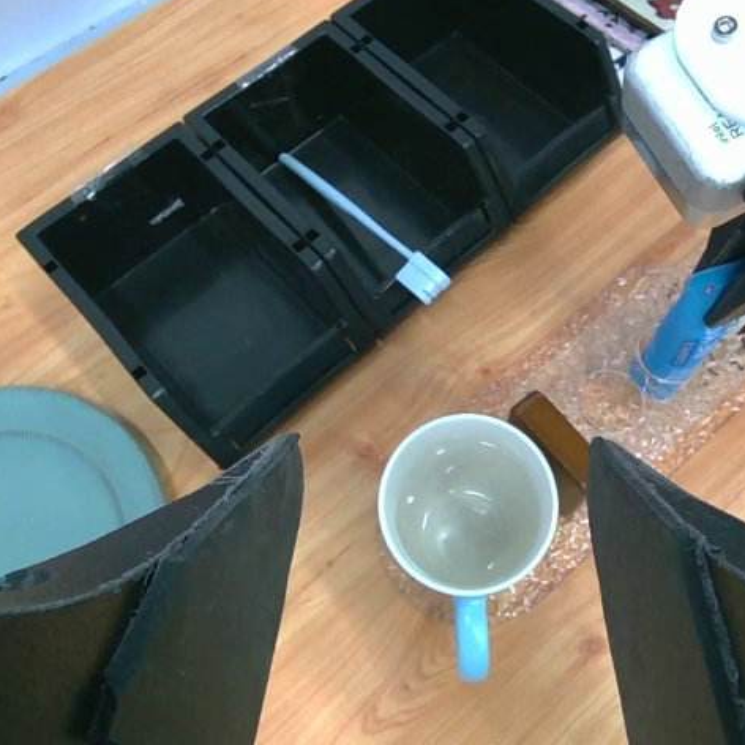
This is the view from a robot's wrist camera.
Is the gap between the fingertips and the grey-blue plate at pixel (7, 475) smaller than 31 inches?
Yes.

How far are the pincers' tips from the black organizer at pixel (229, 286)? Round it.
14 inches.

